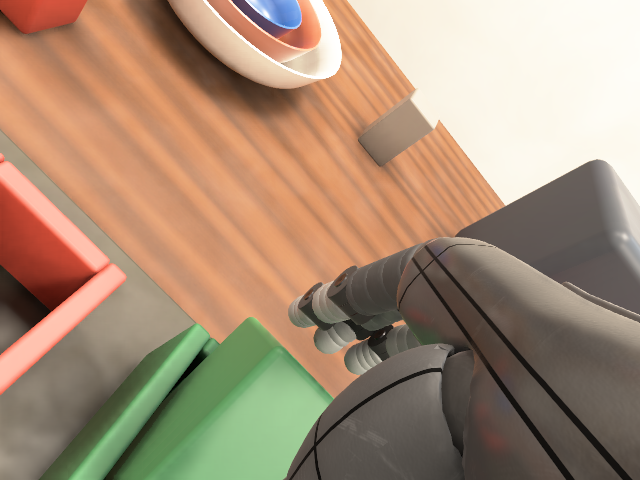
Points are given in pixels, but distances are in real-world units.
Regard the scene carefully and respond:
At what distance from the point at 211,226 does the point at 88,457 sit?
189mm

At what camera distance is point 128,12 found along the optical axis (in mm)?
368

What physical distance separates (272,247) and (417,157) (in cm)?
32.8

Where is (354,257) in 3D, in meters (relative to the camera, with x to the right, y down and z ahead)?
(0.030, 0.015, 0.429)

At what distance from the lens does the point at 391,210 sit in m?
0.52

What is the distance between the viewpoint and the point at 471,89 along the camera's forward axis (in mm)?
1632

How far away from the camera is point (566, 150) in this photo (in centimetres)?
163.2

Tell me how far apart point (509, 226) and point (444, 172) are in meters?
0.19

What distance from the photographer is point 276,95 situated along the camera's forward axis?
460 mm

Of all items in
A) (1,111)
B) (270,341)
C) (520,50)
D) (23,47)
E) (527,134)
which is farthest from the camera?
(527,134)

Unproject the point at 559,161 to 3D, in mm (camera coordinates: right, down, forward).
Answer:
(800, -262, 1658)

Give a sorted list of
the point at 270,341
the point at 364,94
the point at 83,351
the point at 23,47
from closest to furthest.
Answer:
1. the point at 270,341
2. the point at 83,351
3. the point at 23,47
4. the point at 364,94

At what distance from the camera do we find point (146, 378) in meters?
0.19

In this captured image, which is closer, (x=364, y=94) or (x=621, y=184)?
(x=621, y=184)

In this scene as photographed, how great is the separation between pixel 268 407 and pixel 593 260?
33.1cm

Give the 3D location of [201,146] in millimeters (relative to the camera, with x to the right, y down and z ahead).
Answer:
(-85, -67, 358)

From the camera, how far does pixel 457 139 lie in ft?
5.69

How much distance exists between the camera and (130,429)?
168mm

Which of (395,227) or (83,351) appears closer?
(83,351)

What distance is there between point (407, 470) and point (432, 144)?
65.2cm

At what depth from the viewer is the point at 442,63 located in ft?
5.32

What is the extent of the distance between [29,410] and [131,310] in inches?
2.47

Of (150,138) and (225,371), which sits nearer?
(225,371)
